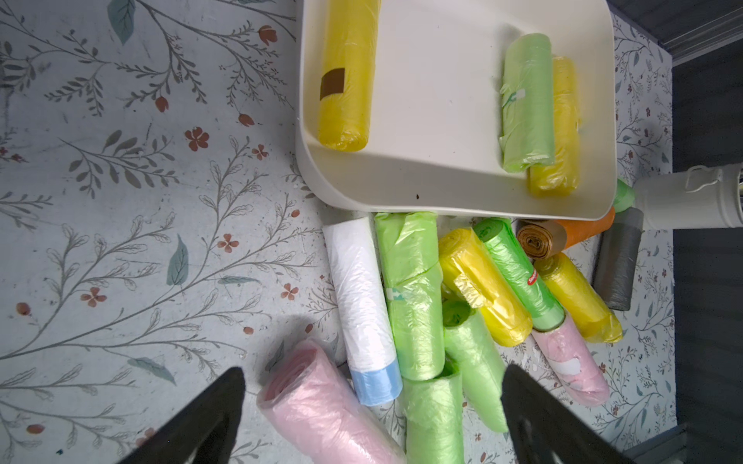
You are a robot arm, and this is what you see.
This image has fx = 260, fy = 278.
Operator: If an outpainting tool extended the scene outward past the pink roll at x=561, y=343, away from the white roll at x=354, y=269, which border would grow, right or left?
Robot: right
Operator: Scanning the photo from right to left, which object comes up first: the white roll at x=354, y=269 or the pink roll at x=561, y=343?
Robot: the pink roll
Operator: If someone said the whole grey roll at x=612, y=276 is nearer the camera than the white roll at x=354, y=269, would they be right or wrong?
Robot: wrong
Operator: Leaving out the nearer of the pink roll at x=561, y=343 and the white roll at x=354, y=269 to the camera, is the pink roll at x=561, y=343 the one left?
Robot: yes
